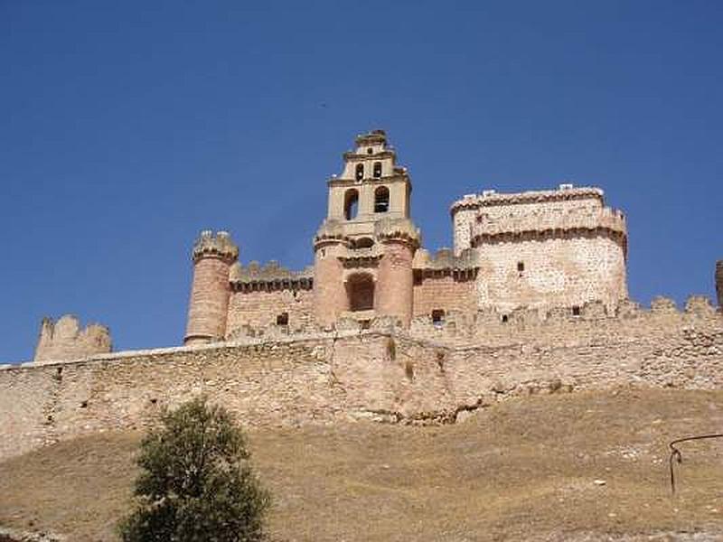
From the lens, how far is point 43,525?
22906 millimetres

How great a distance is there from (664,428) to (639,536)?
8344 mm

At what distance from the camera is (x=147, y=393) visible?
32062 mm

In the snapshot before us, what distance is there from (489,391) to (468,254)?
51.3 ft

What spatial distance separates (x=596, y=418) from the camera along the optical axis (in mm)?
26891

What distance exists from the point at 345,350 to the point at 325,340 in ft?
2.33

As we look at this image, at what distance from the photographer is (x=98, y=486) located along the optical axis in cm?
2620

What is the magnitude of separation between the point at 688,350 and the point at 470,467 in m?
8.78

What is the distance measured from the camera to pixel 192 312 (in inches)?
1773

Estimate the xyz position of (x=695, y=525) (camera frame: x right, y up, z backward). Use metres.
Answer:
(5.55, -4.22, -17.77)

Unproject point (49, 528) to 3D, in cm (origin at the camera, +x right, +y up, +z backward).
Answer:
(-659, -545, -2259)

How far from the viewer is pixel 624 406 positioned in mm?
27688

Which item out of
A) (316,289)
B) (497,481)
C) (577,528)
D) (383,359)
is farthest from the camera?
(316,289)

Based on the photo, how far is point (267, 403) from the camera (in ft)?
99.5

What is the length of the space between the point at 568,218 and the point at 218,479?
28.2 m

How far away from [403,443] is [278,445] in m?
3.23

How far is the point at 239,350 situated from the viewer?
31.4m

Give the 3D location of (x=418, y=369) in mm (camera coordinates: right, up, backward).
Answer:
(1643, -2807, -30625)

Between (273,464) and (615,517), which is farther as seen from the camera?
(273,464)

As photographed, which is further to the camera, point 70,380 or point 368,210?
point 368,210

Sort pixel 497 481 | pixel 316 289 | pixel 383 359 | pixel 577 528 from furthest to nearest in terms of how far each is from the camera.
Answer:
pixel 316 289 → pixel 383 359 → pixel 497 481 → pixel 577 528

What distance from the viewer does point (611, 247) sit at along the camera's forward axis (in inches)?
1759
